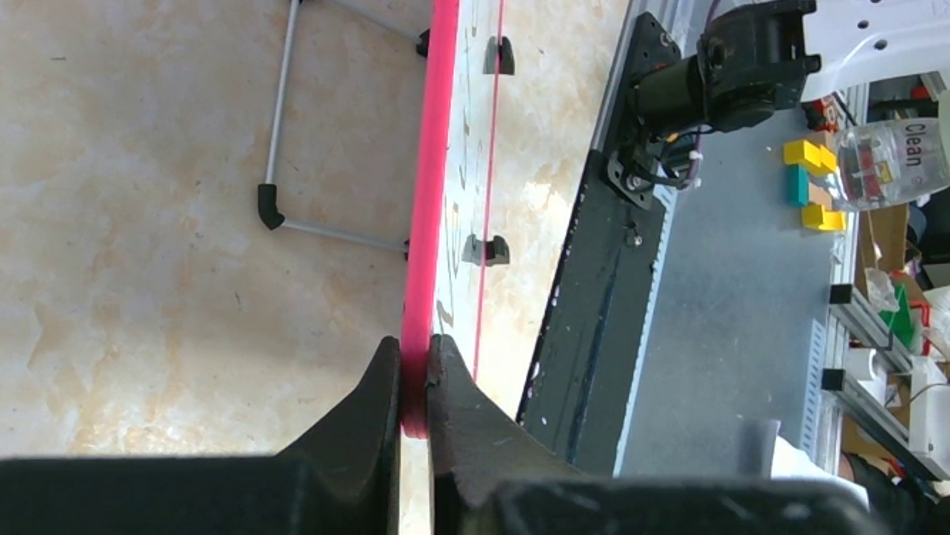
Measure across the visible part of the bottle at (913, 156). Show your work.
True span ≈ 10.4 cm
Edges: (907, 118), (920, 196)
Apparent span = √((920 - 907)² + (196 - 118)²) = 79 px
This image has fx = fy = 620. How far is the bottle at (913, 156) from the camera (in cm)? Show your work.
Depth = focal length · true span / apparent span = 620 · 10.4 / 79 = 81.6 cm
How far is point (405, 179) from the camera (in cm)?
41.6
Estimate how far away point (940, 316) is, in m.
2.823
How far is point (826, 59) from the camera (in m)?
0.449
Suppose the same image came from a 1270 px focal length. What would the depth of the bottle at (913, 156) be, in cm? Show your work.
Depth = focal length · true span / apparent span = 1270 · 10.4 / 79 = 167.2 cm
